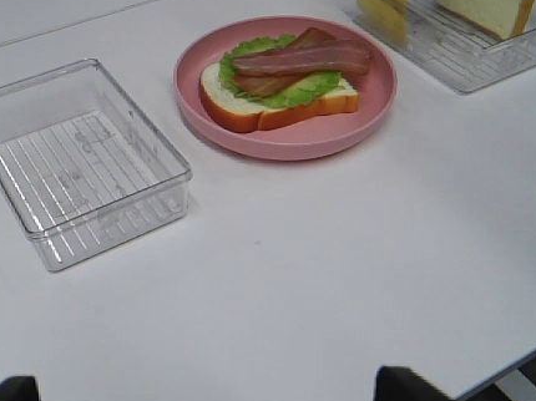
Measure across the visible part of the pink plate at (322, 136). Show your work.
Actual size ≈ 20.5 cm
Edge pixels: (176, 88), (395, 88)
Apparent size = 395 - 176 = 219 px
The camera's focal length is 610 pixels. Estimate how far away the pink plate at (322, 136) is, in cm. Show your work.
Depth = focal length * actual size / apparent size = 610 * 20.5 / 219 = 57.1 cm
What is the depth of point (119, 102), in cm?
55.2
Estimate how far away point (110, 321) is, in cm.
43.8
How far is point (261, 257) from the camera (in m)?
0.475
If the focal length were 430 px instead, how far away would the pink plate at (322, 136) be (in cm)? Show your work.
Depth = focal length * actual size / apparent size = 430 * 20.5 / 219 = 40.3 cm
